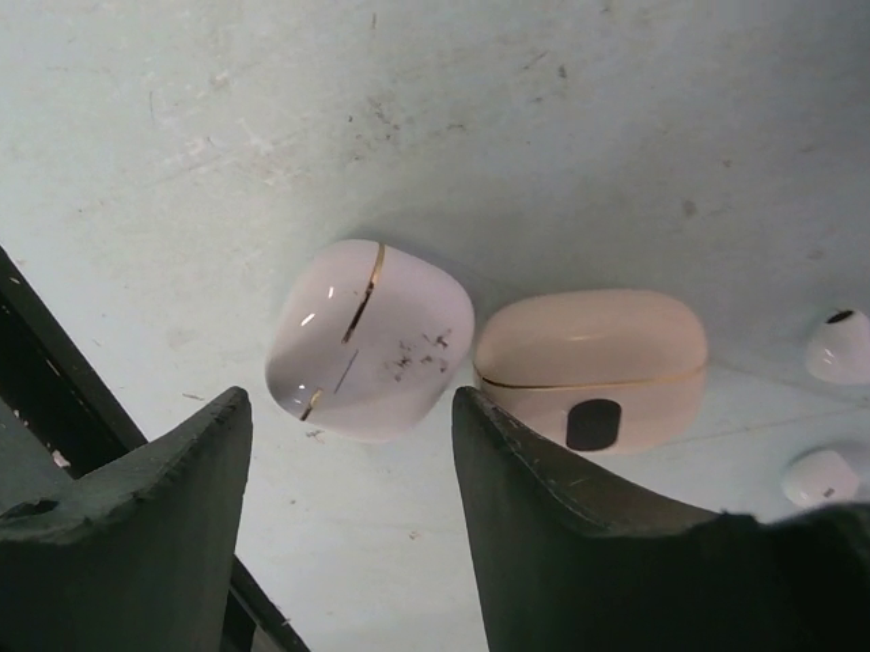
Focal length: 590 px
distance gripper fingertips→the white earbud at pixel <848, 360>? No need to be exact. It measures 12 cm.
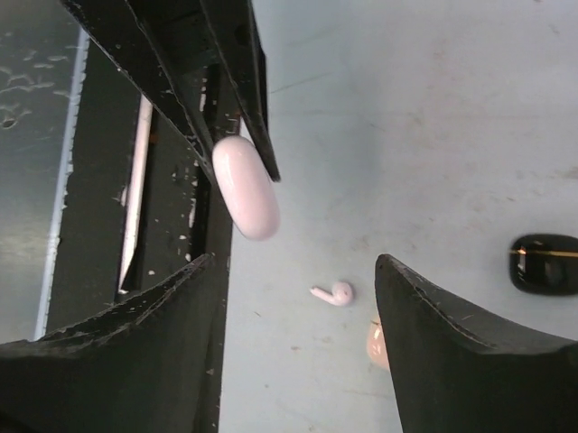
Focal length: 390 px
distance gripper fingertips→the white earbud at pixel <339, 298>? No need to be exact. It measures 16 cm.
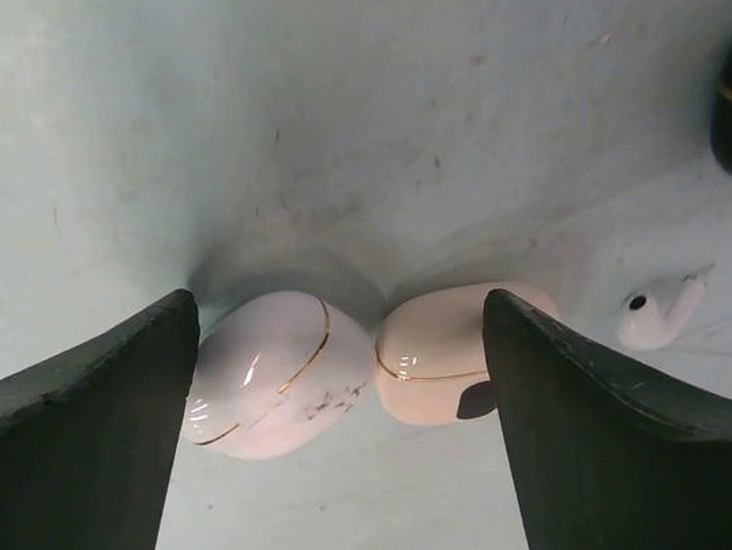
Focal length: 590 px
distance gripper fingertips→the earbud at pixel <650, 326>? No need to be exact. It measures 10 cm.
